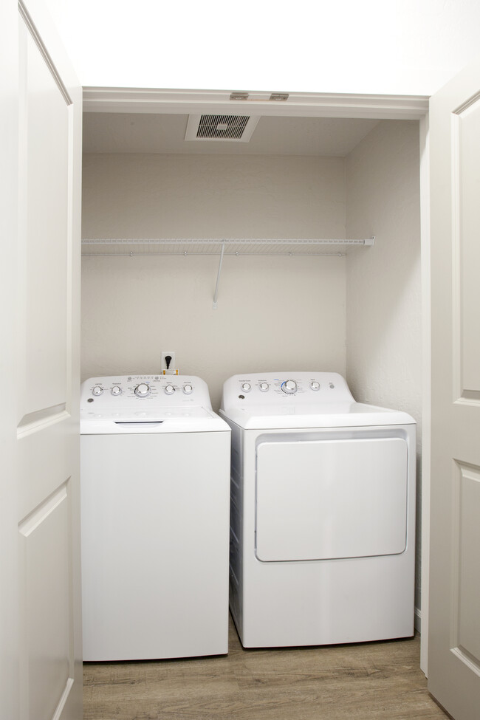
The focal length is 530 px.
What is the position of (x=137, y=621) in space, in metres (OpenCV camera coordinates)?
(-0.35, 0.89, 1.81)

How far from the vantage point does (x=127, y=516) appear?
181 centimetres

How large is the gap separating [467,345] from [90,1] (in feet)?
4.65

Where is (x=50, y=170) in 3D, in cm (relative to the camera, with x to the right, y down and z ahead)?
(-42, -41, 117)

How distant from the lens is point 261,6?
1.55 m

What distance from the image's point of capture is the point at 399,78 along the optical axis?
159cm

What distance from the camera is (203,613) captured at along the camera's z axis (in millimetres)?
1839

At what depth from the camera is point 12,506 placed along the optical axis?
92 centimetres

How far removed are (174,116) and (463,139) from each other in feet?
4.41

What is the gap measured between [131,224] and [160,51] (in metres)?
1.30

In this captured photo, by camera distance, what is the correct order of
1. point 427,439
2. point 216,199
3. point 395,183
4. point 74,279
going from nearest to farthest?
point 74,279 → point 427,439 → point 395,183 → point 216,199

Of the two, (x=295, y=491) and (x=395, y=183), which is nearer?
(x=295, y=491)

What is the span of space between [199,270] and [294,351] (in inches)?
26.2

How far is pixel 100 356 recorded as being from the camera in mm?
2750

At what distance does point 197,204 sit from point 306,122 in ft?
2.27

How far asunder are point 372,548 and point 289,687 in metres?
0.54

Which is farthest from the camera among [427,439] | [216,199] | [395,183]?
[216,199]

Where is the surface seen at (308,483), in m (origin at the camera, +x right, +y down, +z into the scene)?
(0.25, 0.44, 1.91)

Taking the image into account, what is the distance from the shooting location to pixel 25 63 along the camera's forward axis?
3.21ft

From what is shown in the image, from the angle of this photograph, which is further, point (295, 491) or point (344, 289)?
point (344, 289)

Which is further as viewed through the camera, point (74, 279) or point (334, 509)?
point (334, 509)

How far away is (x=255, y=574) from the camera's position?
74.6 inches

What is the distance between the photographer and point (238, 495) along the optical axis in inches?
80.3
